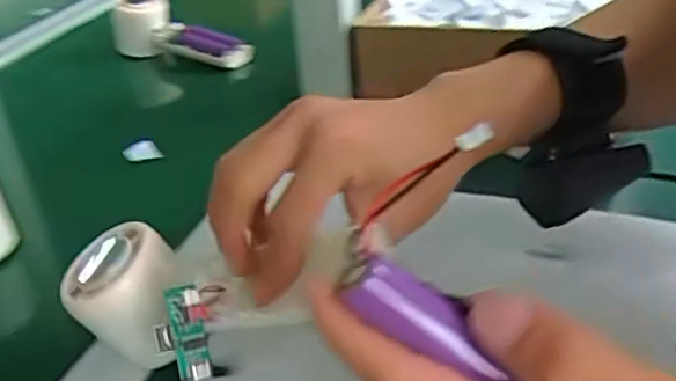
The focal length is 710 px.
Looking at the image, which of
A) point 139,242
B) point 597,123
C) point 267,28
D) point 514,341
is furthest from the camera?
point 267,28

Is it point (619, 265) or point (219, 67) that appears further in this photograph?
point (219, 67)

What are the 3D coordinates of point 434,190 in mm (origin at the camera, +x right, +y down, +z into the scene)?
(42, 0, 323)

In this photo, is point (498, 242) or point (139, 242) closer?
point (139, 242)

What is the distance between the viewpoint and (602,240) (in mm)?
412

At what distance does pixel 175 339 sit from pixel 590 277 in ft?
0.726

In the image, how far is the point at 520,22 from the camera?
0.531 metres

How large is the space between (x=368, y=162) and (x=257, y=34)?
116.4 centimetres

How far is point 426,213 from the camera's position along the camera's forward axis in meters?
0.327

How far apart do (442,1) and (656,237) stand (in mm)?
265

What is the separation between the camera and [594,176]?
1.227ft

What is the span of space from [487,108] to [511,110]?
0.014 metres

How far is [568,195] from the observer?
1.210 ft

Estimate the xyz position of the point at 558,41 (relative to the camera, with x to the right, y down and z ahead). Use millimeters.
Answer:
(108, -74, 370)

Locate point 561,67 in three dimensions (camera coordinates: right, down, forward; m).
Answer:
(0.107, -0.059, 0.358)

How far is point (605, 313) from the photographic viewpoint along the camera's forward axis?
0.356 meters

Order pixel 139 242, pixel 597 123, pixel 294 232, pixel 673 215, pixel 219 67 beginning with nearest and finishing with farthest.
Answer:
pixel 294 232 → pixel 139 242 → pixel 597 123 → pixel 673 215 → pixel 219 67

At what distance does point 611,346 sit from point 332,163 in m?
0.144

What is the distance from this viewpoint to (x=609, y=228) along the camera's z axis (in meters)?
0.423

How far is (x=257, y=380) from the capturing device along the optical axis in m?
0.327

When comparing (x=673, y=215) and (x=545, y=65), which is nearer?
(x=545, y=65)

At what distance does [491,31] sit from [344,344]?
1.233 feet

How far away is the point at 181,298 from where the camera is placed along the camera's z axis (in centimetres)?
29.1
